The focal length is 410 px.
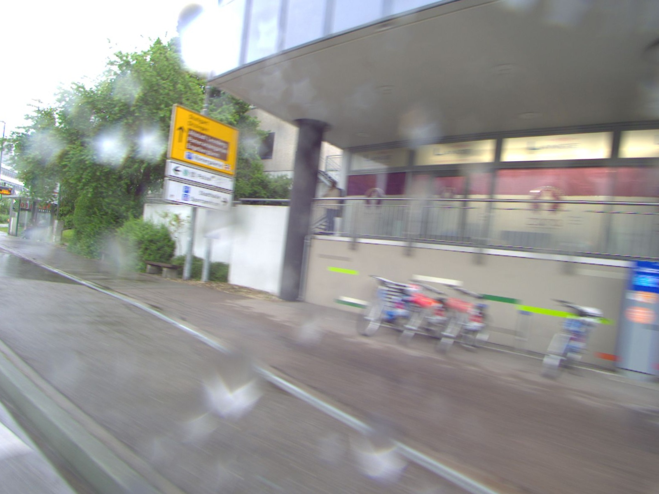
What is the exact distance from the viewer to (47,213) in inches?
942

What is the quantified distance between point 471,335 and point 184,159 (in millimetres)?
9601

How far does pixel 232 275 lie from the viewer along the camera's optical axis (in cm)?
1344

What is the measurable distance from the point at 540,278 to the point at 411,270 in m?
2.68

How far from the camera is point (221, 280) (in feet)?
44.5

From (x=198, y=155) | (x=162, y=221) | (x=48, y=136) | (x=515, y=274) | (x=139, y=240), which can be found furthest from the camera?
(x=48, y=136)

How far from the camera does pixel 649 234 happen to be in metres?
8.86

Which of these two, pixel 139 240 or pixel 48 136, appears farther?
pixel 48 136

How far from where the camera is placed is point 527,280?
805 cm

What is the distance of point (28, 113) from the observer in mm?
17964

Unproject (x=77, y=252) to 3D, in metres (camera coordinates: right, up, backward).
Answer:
(-11.80, -0.27, -18.79)

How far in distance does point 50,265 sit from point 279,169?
16537mm

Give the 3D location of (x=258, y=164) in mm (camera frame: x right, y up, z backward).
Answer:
(-4369, 4893, -25088)

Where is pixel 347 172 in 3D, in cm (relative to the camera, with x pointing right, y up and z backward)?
(62, 244, -1391)

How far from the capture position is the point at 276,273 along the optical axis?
40.2 feet

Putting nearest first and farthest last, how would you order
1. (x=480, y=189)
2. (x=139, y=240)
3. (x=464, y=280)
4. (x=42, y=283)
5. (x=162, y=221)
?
(x=464, y=280) < (x=42, y=283) < (x=480, y=189) < (x=139, y=240) < (x=162, y=221)

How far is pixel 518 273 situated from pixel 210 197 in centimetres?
946

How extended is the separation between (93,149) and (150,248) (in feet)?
18.6

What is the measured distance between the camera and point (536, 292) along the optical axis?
7951 millimetres

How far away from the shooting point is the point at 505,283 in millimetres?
8286

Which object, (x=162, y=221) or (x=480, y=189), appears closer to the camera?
(x=480, y=189)

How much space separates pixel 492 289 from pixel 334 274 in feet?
13.6

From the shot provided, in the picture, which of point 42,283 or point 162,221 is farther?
point 162,221
